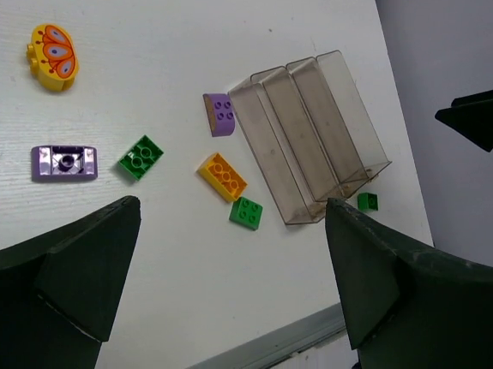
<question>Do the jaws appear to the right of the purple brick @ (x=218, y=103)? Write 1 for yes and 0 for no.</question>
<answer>1</answer>
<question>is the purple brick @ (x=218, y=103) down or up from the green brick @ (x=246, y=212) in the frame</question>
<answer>up</answer>
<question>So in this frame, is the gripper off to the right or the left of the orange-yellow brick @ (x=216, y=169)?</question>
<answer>right</answer>
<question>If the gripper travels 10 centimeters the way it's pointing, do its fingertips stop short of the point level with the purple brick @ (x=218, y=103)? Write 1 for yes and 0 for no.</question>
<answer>1</answer>
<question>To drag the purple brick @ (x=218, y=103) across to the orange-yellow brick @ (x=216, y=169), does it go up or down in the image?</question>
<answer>down</answer>
